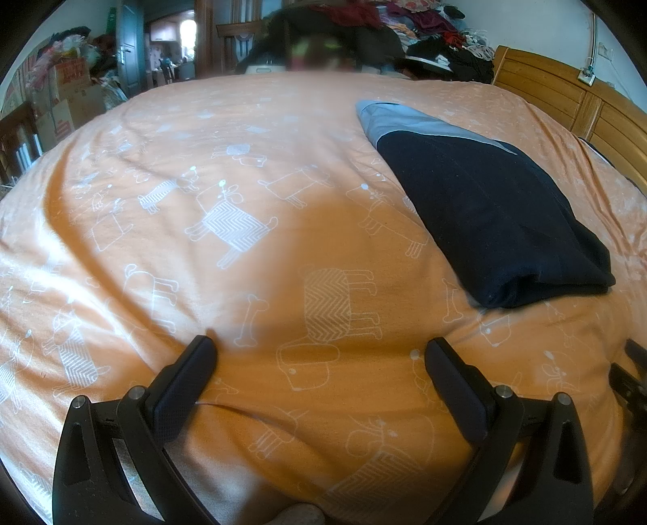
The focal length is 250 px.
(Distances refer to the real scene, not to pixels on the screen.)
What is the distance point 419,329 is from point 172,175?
226mm

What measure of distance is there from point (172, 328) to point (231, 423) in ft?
0.176

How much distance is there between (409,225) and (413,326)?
72mm

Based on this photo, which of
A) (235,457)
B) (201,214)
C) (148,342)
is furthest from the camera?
(201,214)

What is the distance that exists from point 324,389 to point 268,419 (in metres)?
0.025

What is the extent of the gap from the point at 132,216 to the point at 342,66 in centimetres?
171.4

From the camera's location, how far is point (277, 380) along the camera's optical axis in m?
0.091

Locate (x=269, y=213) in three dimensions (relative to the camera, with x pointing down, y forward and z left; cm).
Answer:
(-3.6, 15.3, 3.3)

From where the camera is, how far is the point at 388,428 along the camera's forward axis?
0.077m

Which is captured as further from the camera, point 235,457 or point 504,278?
point 504,278

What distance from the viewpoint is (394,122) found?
0.815 ft

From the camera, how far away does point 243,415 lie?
79 millimetres

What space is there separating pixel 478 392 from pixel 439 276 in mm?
75

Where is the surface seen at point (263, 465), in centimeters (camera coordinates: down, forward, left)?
(6.9, 6.6, 2.0)

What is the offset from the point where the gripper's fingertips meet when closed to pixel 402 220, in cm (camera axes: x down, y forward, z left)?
(-6.7, 2.6, -5.4)

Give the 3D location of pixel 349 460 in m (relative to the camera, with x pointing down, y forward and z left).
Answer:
(0.068, 0.069, -0.010)

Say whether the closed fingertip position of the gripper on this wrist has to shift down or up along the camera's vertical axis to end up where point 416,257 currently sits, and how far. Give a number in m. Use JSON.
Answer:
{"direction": "up", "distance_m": 0.041}

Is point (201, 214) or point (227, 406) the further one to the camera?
point (201, 214)

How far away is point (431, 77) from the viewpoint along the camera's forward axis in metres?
0.989

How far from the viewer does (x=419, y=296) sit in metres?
0.118

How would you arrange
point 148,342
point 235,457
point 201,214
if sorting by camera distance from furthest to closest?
point 201,214, point 148,342, point 235,457

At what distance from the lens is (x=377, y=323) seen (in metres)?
0.107

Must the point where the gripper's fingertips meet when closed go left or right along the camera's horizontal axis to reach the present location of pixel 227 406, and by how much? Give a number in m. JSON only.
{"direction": "left", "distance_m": 0.036}

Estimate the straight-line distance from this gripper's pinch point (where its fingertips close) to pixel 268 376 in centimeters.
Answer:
4.5

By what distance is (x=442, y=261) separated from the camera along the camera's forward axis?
13.2 cm

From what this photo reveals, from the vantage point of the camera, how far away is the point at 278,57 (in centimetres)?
113.0

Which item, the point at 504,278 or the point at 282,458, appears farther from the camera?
the point at 504,278
